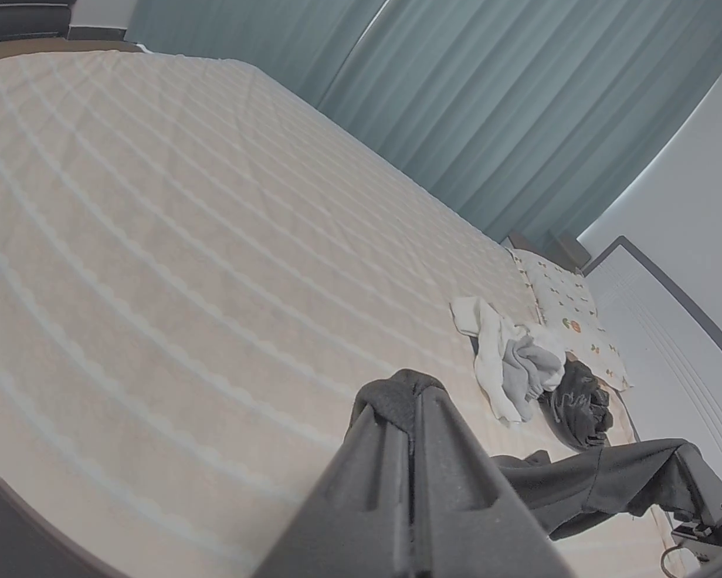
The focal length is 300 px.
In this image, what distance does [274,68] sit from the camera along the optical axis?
1.412 meters

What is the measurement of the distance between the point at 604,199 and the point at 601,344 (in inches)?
41.04

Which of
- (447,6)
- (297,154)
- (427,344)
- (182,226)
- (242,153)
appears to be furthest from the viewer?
(447,6)

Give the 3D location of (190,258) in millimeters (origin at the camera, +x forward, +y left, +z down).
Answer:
(414, 245, -37)

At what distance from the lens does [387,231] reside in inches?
31.64

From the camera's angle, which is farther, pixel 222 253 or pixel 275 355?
pixel 222 253

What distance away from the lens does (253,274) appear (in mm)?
464

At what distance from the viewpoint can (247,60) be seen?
1414 millimetres

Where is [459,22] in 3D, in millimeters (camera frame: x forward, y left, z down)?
(1065, -441, -1282)

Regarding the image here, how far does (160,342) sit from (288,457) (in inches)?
7.39

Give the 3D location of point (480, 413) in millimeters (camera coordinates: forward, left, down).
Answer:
(523, -211, 237)

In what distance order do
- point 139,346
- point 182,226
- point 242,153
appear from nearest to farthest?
point 139,346 → point 182,226 → point 242,153

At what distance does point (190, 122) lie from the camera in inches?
23.96

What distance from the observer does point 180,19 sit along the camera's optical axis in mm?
1322

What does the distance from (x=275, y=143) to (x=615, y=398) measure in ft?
4.608

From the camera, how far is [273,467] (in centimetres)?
30.7

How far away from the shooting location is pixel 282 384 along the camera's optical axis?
14.96 inches

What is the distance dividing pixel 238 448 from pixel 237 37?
6.522 feet

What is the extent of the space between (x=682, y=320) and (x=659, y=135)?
1179 mm

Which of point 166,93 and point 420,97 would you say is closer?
point 166,93

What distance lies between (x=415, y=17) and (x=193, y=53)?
54.17 inches

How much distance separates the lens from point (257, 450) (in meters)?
0.310

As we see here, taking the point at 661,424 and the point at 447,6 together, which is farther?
the point at 447,6
